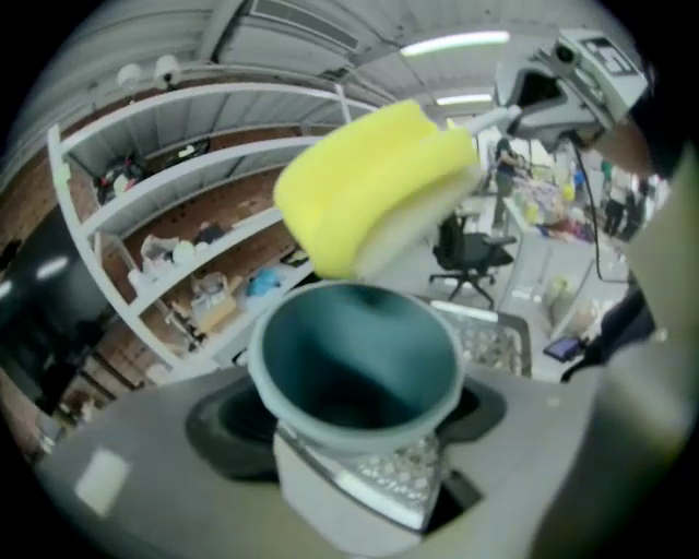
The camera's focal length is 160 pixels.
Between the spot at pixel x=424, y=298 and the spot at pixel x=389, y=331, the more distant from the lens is the spot at pixel x=424, y=298.
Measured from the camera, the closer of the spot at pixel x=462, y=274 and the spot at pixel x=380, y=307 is the spot at pixel x=380, y=307.
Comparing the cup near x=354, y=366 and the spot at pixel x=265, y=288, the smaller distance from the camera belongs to the cup near x=354, y=366.
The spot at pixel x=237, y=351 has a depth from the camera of 110 centimetres.
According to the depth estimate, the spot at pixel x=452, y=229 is 92 centimetres from the camera.
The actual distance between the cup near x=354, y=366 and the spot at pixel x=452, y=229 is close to 110 centimetres.
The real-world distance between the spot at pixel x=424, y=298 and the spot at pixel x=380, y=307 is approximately 54 centimetres.
